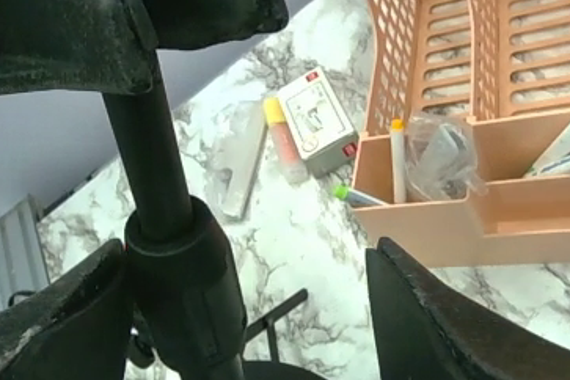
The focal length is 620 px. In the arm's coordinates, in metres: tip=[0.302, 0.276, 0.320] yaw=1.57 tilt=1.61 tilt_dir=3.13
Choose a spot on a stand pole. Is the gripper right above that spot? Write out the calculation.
Stand pole: at (189, 278)
Going straight down, the gripper lands at: (260, 251)
Offset right in the image ≈ -0.008 m
Offset up in the image ≈ -0.015 m
Image right, in the arm's axes = (cos(yaw), sin(yaw)) = (cos(1.57), sin(1.57)) = (0.001, 1.000)
Image up, in the arm's axes = (-sin(yaw), cos(yaw)) = (-1.000, 0.001)
Move = offset right × image right + offset up × image up = -0.008 × (0.001, 1.000) + (-0.015) × (-1.000, 0.001) = (0.015, -0.008) m
Target = tip + move = (0.302, 0.276) + (0.015, -0.008) = (0.317, 0.268) m
Distance to move = √(0.015² + (-0.008)²) = 0.017 m
Lined up (within 0.02 m)? 0.017 < 0.02, so yes
